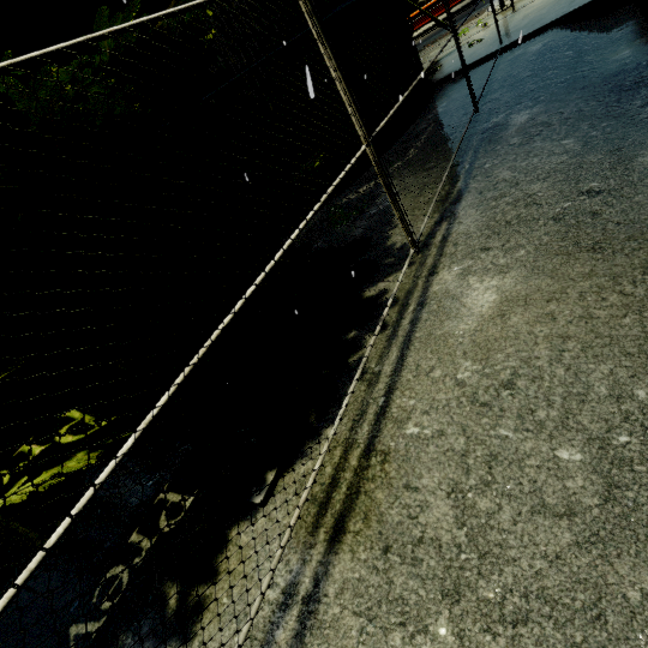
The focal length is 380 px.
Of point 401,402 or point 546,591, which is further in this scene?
point 401,402

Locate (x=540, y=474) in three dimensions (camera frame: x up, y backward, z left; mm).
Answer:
(-1002, -2584, -1436)

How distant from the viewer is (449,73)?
38.9 feet

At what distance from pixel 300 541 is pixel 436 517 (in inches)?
38.2

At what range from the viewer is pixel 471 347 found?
336 centimetres

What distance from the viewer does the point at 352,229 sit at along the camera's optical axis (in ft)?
22.2

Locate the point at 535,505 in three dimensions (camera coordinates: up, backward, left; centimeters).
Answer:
(-116, -248, -135)

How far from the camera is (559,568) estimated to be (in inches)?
84.6

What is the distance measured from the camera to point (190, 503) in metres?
3.59

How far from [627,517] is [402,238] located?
409 cm

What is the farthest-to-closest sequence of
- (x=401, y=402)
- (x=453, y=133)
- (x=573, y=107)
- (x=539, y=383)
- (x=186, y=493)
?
1. (x=453, y=133)
2. (x=573, y=107)
3. (x=186, y=493)
4. (x=401, y=402)
5. (x=539, y=383)

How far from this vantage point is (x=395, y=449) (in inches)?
116

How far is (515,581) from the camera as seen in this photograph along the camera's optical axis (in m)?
2.18

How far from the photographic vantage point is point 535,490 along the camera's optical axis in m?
2.55

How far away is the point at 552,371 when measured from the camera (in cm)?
291

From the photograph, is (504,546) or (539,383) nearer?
(504,546)

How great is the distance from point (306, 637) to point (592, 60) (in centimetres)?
1020

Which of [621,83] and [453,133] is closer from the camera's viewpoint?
[621,83]

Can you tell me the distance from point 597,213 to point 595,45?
6942 mm

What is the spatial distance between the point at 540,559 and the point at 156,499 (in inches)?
135

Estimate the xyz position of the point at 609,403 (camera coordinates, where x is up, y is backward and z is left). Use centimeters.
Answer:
(-55, -267, -194)

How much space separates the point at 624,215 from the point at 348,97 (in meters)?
2.96

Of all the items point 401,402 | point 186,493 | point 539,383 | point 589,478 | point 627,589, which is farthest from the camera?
point 186,493
